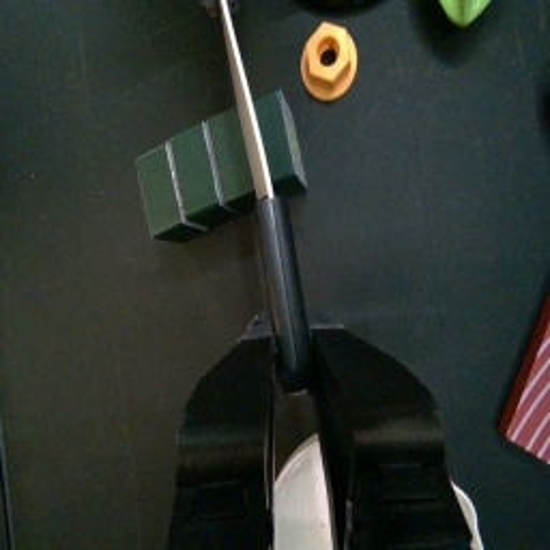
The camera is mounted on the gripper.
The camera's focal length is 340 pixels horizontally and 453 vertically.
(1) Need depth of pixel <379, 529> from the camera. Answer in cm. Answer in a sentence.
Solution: From where the picture was taken, pixel <379, 529> is about 6.4 cm away.
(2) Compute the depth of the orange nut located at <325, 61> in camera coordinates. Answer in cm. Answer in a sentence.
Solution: In this image, the depth of the orange nut located at <325, 61> is roughly 19.7 cm.
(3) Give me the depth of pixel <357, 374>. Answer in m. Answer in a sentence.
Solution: The range from the camera to pixel <357, 374> is 0.085 m.
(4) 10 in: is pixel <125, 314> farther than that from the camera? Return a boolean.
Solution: False
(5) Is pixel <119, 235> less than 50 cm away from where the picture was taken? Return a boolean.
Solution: True
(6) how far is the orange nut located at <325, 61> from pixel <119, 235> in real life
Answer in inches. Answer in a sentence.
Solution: In the real scene, pixel <119, 235> and the orange nut located at <325, 61> are separated by 6.1 in, point to point.
